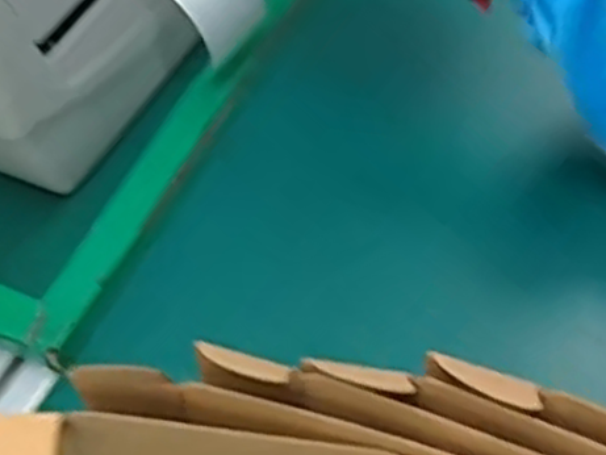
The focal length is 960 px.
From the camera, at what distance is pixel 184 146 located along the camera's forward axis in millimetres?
447

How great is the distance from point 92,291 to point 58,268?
0.019 m

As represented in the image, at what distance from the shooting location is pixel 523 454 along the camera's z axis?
224mm

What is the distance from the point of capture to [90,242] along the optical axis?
42.2 cm

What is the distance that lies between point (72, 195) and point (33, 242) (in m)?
0.028

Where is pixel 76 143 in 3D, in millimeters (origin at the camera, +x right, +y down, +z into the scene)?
(-101, -37, 425)

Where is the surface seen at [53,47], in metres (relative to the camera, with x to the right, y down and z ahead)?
(-0.105, -0.076, 0.398)

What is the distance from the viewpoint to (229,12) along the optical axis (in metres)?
0.433

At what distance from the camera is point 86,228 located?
426 mm

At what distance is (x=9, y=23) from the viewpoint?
0.360 metres

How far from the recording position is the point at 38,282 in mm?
412

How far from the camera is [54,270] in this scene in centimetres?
41.5

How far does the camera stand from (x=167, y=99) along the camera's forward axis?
45.5 cm

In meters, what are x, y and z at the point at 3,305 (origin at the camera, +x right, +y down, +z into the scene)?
(-0.127, 0.033, 0.408)
